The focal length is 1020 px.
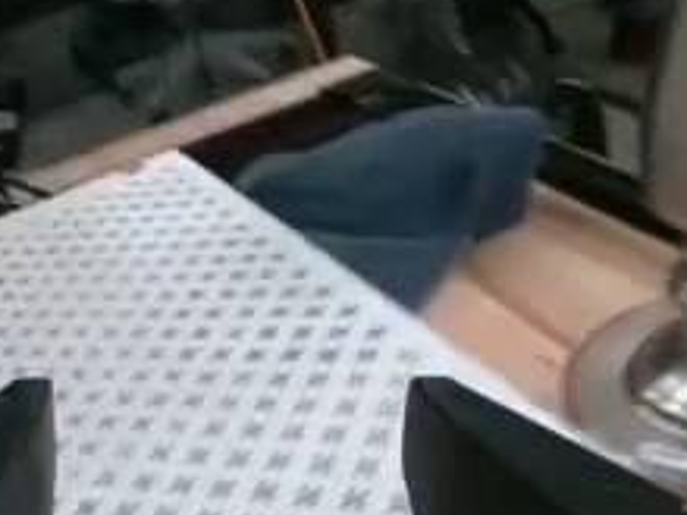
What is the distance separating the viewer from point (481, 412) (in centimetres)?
9.8

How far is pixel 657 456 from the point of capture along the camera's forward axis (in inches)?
15.42

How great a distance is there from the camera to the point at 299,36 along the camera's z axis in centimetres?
299.7

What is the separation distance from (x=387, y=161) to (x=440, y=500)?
494 millimetres

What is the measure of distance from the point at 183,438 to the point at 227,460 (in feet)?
0.057

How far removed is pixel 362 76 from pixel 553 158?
253 millimetres

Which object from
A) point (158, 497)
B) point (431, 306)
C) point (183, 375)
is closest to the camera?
point (158, 497)

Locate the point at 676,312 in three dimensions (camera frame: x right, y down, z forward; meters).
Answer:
(0.130, 0.022, 0.439)

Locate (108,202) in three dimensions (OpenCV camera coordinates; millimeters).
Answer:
(-102, -24, 427)

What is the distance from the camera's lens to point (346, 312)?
0.312m

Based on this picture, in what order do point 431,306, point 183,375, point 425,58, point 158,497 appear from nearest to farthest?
point 158,497 → point 183,375 → point 431,306 → point 425,58

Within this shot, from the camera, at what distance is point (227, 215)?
1.277ft

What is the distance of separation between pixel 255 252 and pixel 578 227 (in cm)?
30.6

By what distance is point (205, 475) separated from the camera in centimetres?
25.6

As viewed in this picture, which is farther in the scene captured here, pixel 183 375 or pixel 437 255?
pixel 437 255

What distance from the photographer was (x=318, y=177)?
1.943ft

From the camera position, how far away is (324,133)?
0.798 meters

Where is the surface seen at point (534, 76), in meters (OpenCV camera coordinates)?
(0.464, -0.455, 2.678)

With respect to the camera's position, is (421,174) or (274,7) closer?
(421,174)

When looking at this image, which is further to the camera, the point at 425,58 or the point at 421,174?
the point at 425,58

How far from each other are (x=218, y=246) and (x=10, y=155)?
0.219 m

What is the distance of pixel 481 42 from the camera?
2.741 metres

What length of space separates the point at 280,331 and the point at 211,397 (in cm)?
3.4
